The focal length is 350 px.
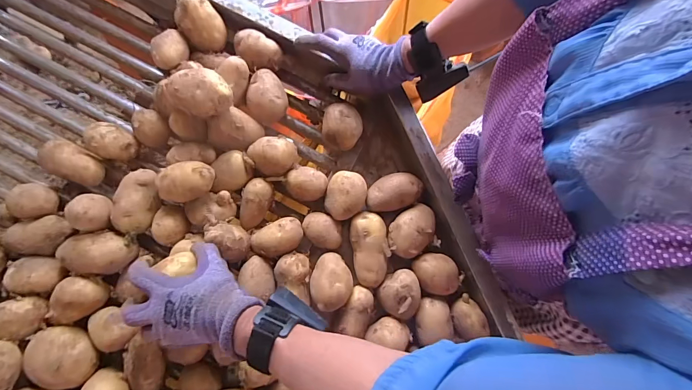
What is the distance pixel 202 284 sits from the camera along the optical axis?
35.5 centimetres

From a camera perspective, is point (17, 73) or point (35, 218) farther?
point (17, 73)

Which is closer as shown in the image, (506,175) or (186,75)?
(506,175)

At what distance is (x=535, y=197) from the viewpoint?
234mm

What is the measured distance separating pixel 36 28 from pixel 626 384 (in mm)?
788

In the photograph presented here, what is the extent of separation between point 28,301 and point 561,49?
1.982ft

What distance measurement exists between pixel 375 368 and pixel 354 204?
0.222 metres

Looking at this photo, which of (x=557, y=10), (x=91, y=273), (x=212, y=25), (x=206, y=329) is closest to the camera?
(x=557, y=10)

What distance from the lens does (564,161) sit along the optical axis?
199 mm

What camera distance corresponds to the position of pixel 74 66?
1.745 ft

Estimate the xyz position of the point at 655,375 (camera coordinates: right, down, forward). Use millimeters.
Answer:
(142, 83, 161)

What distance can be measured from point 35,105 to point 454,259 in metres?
0.645

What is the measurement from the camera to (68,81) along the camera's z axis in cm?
52.8

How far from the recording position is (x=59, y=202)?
1.553 ft

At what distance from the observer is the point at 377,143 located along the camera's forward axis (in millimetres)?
540

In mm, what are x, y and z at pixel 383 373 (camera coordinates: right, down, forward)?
(29, 140, 275)

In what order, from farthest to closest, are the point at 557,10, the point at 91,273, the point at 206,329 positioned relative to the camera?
the point at 91,273 → the point at 206,329 → the point at 557,10

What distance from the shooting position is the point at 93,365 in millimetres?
420

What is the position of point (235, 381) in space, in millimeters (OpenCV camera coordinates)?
(-143, 242, 454)

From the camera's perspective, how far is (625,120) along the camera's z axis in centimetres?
17.1

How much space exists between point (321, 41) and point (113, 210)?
348 millimetres

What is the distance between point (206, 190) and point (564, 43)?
1.306 feet

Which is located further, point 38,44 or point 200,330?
point 38,44
